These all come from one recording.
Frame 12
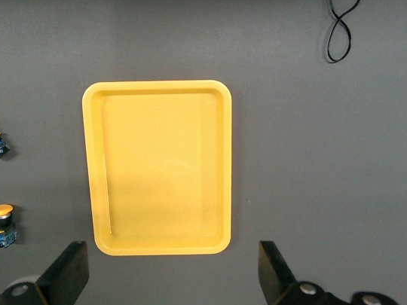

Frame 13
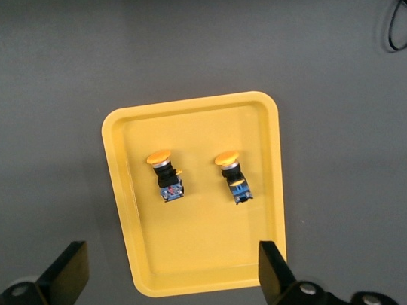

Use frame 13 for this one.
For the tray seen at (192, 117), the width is 10.6 in.
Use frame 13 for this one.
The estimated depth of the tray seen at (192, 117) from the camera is 18.3 in.
